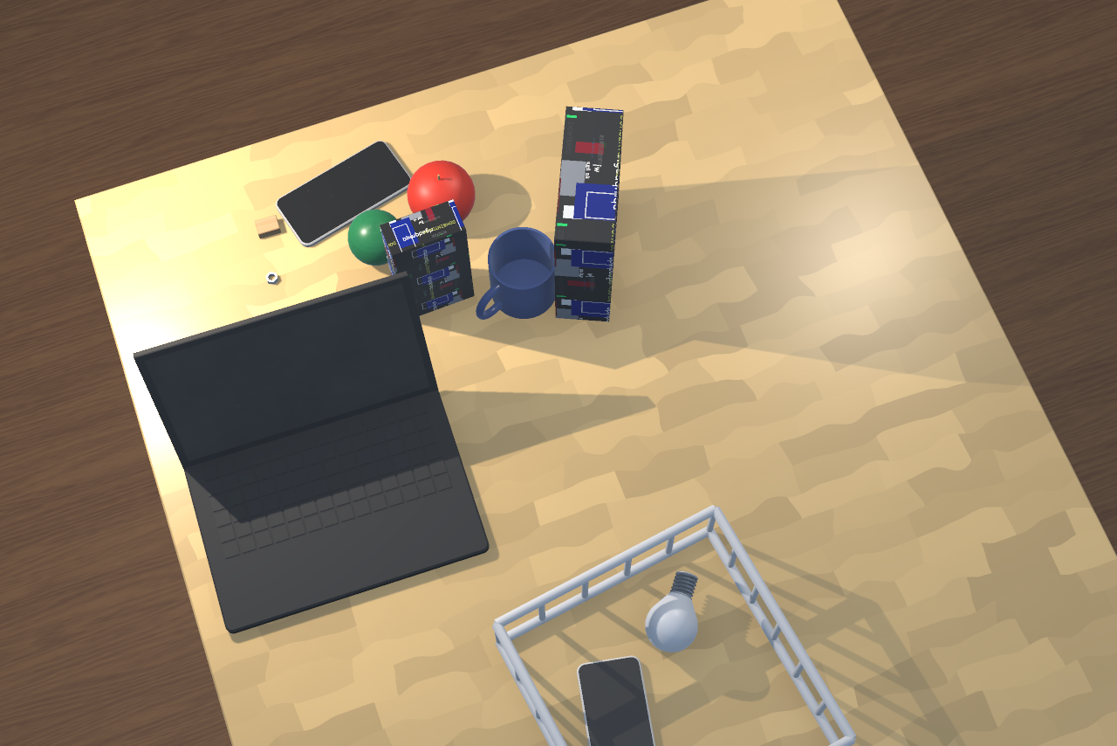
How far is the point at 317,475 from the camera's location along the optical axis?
191.7 centimetres

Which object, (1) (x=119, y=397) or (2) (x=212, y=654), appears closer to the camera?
(2) (x=212, y=654)

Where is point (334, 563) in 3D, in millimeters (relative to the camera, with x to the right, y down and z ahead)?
(-249, 212, 1879)

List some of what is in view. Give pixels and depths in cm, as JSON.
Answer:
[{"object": "bulb", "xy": [674, 616], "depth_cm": 180.9}, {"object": "phone", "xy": [343, 193], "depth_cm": 205.5}]

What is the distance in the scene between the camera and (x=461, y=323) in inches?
78.72

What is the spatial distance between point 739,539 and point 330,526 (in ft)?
1.507

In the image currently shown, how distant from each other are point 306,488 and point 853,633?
2.069ft

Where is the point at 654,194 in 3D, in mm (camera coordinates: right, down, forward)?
(118, -218, 2062)

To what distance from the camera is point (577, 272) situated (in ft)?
6.169

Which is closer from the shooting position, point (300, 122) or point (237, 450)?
point (237, 450)

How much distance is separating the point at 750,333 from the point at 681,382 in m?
0.104

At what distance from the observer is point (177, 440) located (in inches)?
74.37

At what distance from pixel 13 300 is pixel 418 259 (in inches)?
50.70

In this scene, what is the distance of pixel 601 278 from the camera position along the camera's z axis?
188.8 centimetres

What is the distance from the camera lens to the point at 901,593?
187.5 centimetres

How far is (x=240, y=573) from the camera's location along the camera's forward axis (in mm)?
1876

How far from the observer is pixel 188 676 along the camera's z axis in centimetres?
265.2

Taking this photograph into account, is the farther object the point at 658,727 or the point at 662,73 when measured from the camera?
the point at 662,73
